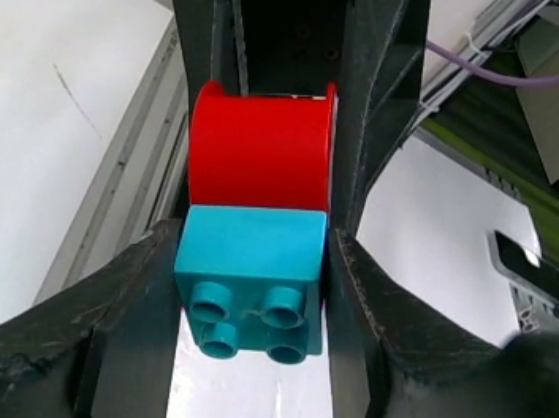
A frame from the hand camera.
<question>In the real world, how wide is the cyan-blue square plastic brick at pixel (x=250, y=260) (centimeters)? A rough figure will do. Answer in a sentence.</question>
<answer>The cyan-blue square plastic brick at pixel (x=250, y=260) is roughly 3 cm across.</answer>
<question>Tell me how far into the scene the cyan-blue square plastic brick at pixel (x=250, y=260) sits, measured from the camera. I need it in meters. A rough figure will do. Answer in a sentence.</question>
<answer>The distance between the lens and the cyan-blue square plastic brick at pixel (x=250, y=260) is 0.13 m.</answer>
